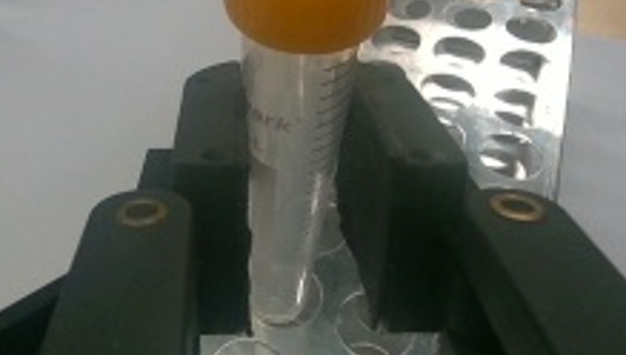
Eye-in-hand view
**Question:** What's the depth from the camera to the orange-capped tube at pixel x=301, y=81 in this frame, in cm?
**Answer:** About 7.4 centimeters

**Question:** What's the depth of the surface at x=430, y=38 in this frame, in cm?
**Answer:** About 23.8 centimeters

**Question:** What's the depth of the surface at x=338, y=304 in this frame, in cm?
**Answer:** About 16.0 centimeters

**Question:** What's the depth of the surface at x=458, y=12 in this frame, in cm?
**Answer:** About 25.0 centimeters

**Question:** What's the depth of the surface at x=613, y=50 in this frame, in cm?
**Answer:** About 36.0 centimeters

